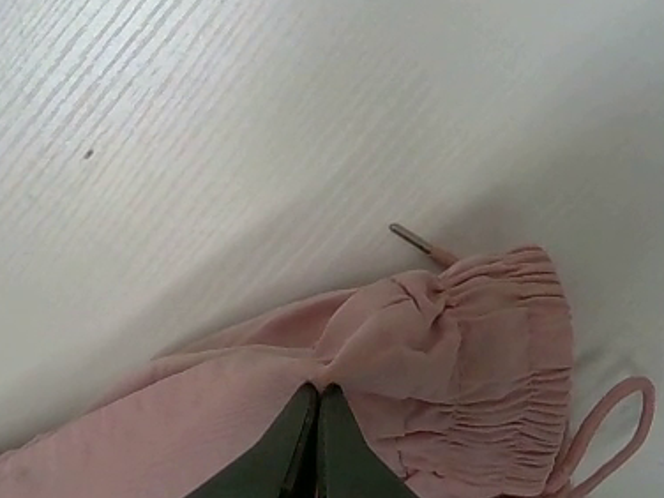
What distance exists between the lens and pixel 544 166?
0.818 feet

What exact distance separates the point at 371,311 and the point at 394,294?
1.1 cm

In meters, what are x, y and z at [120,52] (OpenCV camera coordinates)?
(-0.071, -0.066, 0.243)

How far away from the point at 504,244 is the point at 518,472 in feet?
0.271

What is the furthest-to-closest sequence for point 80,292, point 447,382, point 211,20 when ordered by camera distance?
1. point 80,292
2. point 211,20
3. point 447,382

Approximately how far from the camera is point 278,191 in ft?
0.831

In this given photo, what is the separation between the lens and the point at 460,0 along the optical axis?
23.6cm

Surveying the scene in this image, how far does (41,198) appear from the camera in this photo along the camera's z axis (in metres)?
0.256

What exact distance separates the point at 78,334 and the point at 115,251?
0.038 meters

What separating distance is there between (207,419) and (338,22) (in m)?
0.143

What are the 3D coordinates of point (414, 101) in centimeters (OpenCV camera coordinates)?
(2.8, -5.0, 24.5)

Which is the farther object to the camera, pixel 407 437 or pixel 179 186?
pixel 179 186

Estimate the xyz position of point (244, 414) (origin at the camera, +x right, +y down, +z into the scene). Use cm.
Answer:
(-3.0, 5.7, 23.5)

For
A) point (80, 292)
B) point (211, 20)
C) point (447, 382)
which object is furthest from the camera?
point (80, 292)

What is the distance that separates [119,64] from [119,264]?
0.232 ft

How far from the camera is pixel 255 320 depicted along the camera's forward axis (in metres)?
0.261

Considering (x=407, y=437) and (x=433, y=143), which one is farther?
(x=433, y=143)

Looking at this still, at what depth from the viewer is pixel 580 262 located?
0.846 ft

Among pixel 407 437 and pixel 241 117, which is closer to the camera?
pixel 407 437

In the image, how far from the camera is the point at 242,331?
261mm

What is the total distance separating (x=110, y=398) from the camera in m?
0.267

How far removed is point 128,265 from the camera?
26.1 centimetres

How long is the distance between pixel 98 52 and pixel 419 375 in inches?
6.01
